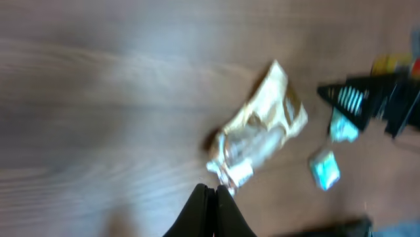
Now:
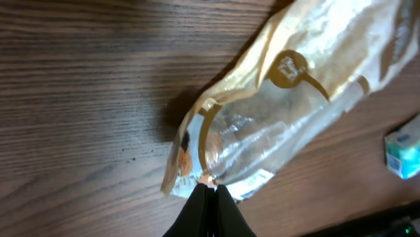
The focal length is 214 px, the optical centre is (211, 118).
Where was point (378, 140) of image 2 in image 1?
[305, 165]
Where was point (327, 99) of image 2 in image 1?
[267, 131]
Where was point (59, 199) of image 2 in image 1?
[156, 175]
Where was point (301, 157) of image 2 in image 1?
[265, 169]
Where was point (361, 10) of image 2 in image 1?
[273, 103]
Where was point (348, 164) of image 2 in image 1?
[292, 178]
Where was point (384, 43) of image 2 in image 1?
[281, 113]
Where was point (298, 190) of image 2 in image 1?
[266, 193]
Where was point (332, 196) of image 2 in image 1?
[288, 202]
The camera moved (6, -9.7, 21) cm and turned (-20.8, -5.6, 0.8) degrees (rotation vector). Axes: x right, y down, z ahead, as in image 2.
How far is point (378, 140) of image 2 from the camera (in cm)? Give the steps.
Match in image 1: (305, 165)
Lens distortion: small
Corrected for the turn = (305, 165) rotated by (20.8, 5.6, -0.8) degrees = (330, 85)
Shift in y = 85 − 140 = -55 px
Pixels from centre = 85 − 118 = -33 px
Depth = (focal length × move down − pixels from centre × move ahead) / shift = (214 × (-9.7) − (-33) × 21) / (-55) = (-2075.8 − (-693)) / (-55) = -1382.8 / (-55) = 25.1 cm
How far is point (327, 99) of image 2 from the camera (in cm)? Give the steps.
Match in image 1: (267, 131)
Lens distortion: small
Corrected for the turn = (267, 131) rotated by (20.8, 5.6, -0.8) degrees = (293, 49)
Shift in y = 49 − 99 = -50 px
Pixels from centre = 49 − 118 = -69 px
Depth = (focal length × move down − pixels from centre × move ahead) / shift = (214 × (-9.7) − (-69) × 21) / (-50) = (-2075.8 − (-1449)) / (-50) = -626.8 / (-50) = 12.5 cm
